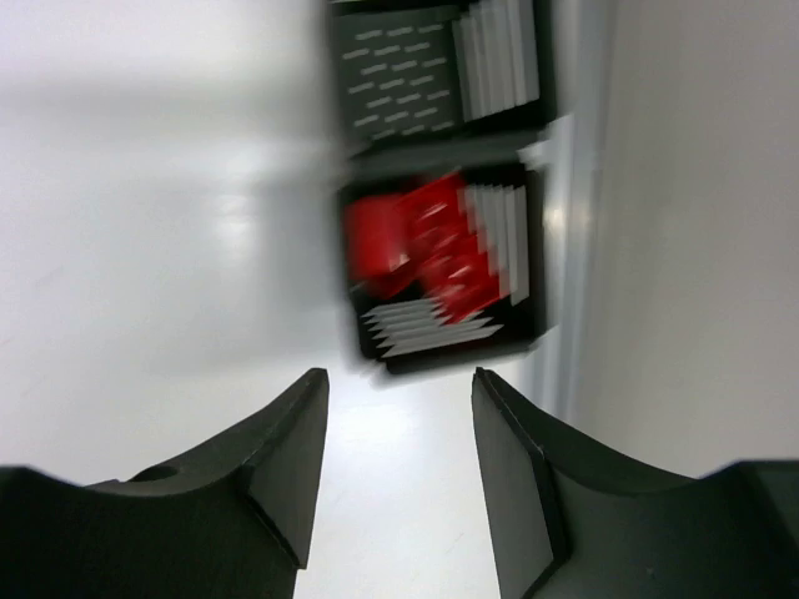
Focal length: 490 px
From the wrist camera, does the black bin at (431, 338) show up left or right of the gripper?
Going by the photo, right.

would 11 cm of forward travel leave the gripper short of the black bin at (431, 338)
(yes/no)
no

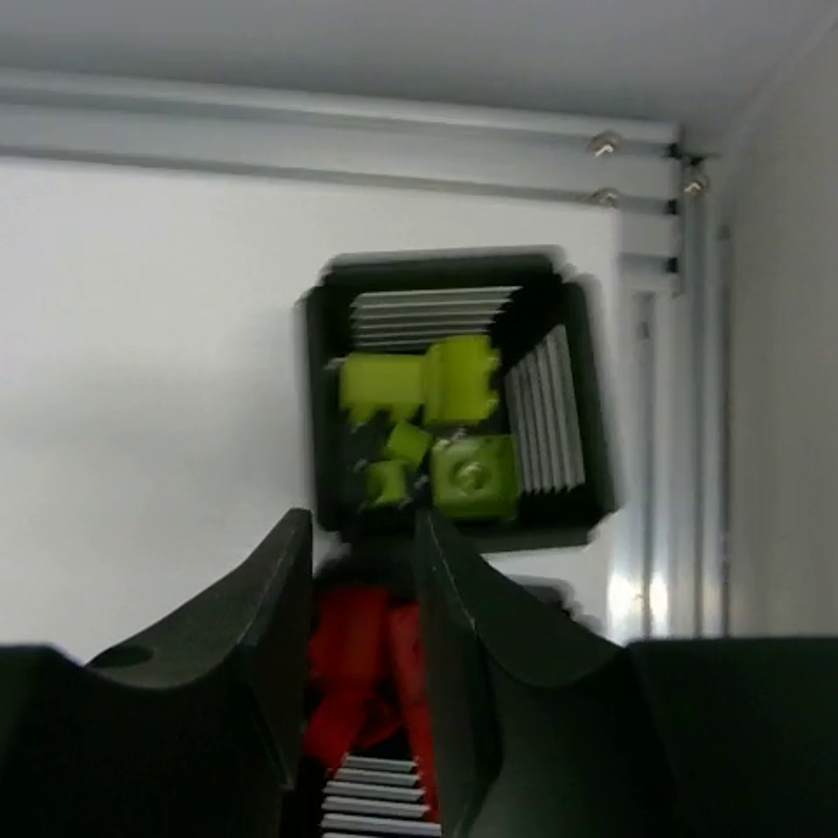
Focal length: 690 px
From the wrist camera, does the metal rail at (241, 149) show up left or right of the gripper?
Going by the photo, left.

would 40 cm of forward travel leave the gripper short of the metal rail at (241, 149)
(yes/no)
no

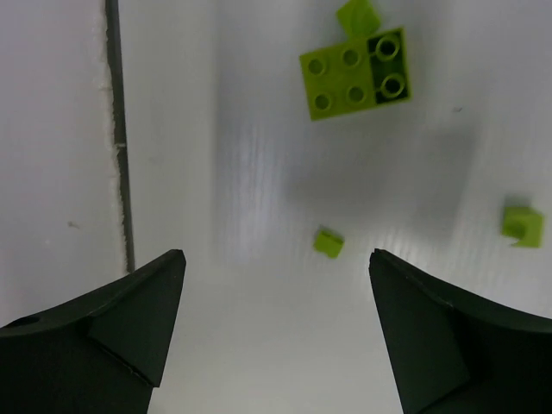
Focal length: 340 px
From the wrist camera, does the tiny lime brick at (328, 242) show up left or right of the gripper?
Going by the photo, right.

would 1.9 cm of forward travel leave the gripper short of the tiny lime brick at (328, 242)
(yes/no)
yes

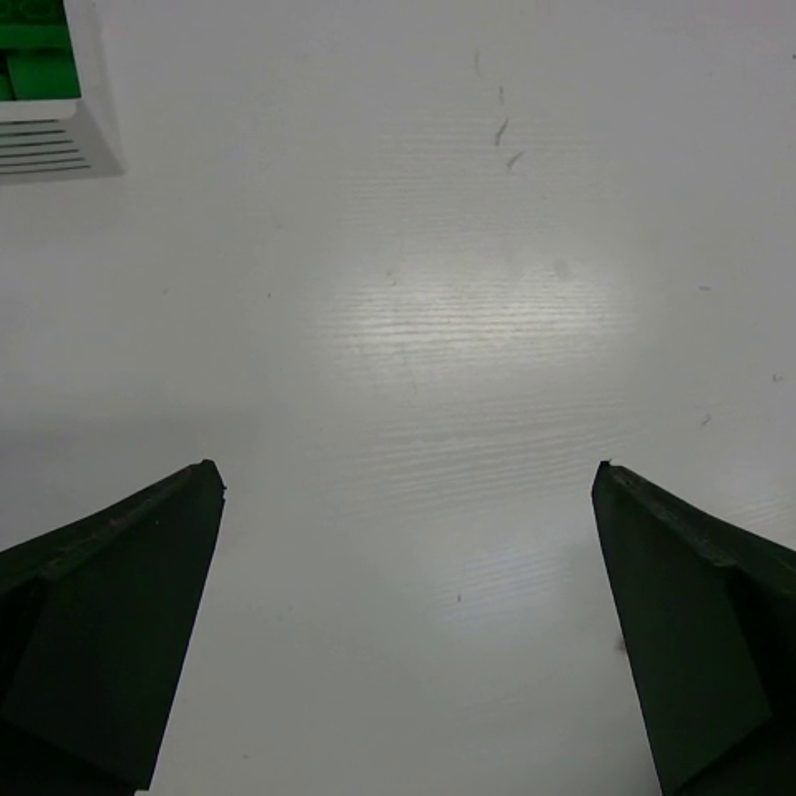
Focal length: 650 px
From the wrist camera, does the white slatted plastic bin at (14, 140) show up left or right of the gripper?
Going by the photo, left.

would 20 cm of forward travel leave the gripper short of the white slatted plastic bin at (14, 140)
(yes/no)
no

